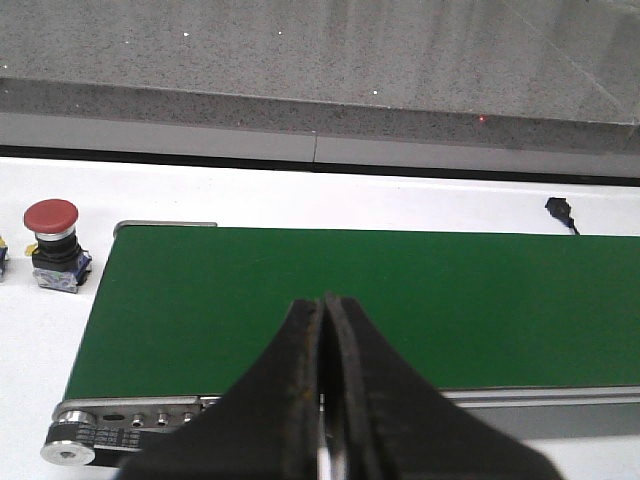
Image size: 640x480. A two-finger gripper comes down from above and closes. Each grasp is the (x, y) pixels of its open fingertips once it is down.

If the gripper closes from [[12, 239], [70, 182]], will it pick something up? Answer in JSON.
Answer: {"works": false, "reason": "slips"}

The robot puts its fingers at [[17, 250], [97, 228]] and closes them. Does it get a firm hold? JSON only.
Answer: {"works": true}

